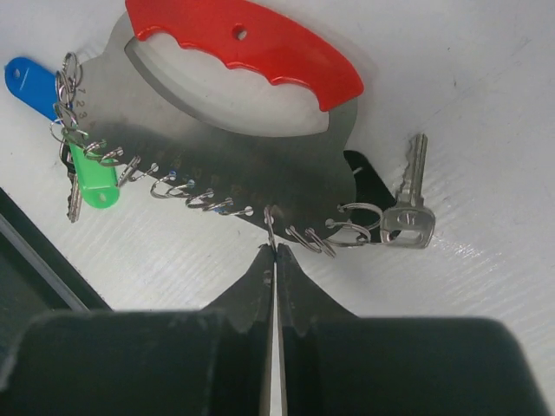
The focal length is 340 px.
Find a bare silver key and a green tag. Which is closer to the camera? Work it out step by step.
Bare silver key: at (409, 217), depth ≈ 15.1 cm
Green tag: at (99, 188), depth ≈ 18.7 cm
Comparison: 15.1 < 18.7
Closer: bare silver key
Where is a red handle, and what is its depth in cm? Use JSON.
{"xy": [280, 49], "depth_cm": 14.5}
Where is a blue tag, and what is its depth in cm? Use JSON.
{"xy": [29, 81], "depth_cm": 18.2}
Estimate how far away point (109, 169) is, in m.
0.184
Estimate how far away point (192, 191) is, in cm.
15.8
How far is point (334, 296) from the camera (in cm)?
17.7
